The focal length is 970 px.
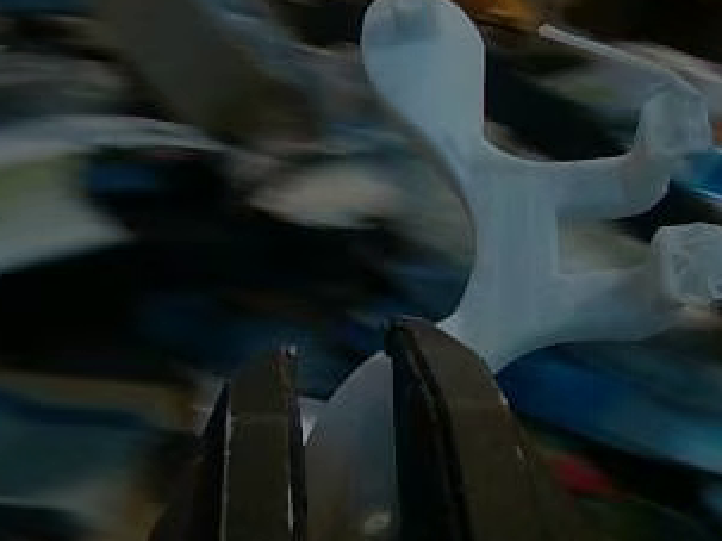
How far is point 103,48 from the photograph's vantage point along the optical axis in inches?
13.92

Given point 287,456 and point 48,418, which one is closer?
point 287,456

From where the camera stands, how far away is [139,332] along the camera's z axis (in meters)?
0.332

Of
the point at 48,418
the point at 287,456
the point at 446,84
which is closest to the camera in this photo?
the point at 287,456

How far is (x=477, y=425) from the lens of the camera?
0.084 m

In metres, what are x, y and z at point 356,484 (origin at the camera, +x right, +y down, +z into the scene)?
(-0.001, 0.022, 0.104)

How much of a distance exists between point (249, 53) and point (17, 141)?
0.090 metres

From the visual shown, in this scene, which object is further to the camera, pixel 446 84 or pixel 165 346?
pixel 165 346

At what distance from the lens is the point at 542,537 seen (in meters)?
0.075

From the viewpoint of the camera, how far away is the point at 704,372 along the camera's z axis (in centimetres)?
31.3

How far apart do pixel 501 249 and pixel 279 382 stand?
44 mm

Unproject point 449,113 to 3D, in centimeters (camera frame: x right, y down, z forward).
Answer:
(1.2, -2.2, 13.5)

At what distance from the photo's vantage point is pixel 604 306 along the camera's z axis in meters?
0.125

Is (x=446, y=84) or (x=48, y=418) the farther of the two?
(x=48, y=418)

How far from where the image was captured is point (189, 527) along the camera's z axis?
0.077 meters

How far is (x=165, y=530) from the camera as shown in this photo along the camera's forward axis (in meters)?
0.078

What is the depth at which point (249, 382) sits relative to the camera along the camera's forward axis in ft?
0.305

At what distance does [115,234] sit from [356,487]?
0.213 meters

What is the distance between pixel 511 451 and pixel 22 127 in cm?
27.2

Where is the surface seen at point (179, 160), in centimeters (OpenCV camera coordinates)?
(-6.0, -3.7, 31.7)

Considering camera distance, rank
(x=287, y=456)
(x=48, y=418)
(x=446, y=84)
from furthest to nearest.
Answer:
(x=48, y=418) > (x=446, y=84) > (x=287, y=456)

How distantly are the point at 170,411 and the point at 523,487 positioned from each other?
0.251m
